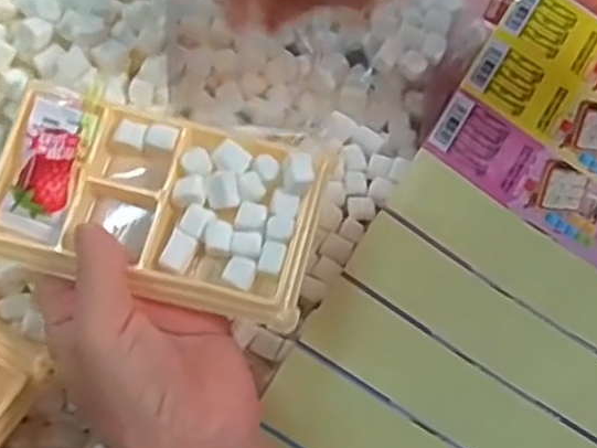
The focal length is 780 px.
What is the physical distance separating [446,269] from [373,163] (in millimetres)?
67

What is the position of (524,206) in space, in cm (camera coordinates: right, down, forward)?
(12.1, -0.9, 40.1)

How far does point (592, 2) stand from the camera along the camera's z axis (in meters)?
0.451

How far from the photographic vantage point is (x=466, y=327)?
38.4 centimetres

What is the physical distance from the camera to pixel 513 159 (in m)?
0.405

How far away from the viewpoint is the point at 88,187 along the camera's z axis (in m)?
0.335

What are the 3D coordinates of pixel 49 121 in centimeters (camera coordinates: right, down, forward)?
(-10.2, -4.1, 34.0)

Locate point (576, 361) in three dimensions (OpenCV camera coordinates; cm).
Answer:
(14.5, 7.1, 38.4)

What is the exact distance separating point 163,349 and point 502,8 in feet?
0.942

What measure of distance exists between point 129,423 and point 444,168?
0.676ft

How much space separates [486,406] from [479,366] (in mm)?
20

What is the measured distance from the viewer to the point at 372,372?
0.370 m

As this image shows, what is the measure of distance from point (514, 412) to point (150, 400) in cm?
19.1

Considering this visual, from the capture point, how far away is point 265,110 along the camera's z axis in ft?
1.354

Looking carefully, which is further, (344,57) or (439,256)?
(344,57)

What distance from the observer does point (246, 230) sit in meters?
0.325

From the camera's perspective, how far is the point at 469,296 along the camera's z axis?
15.25 inches

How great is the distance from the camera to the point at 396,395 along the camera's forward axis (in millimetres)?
370

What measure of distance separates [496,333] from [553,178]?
0.300 ft

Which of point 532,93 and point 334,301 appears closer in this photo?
point 334,301
